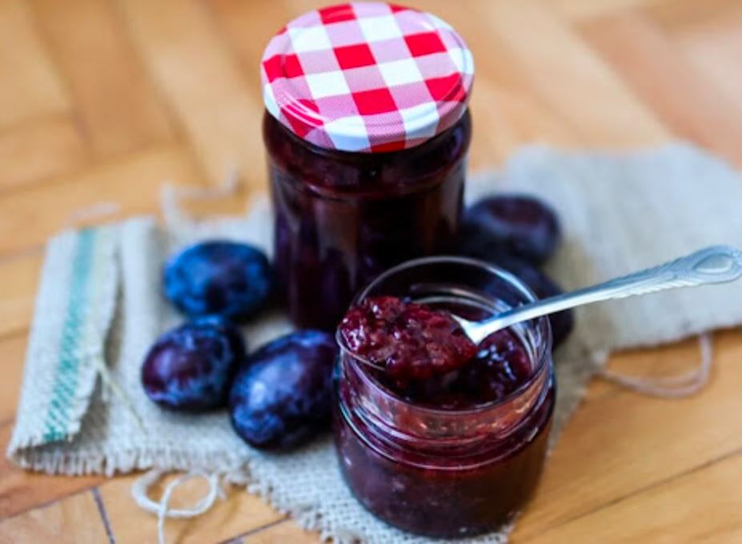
Estimate depth: the dark purple plum near [285, 390]. I need it in meters. A rough figure will do. Leave out the unit.
0.46
I'm about to grab the glass jar near [447, 442]. How wide is it, in meters? A rough figure will do. Leave out the unit.
0.06
the dark purple plum near [285, 390] how wide
I need it in meters. A rough figure will do. Leave out the unit.
0.03
Does the white twine near [669, 382] or the glass jar near [447, 442] sit farther from the camera?
white twine
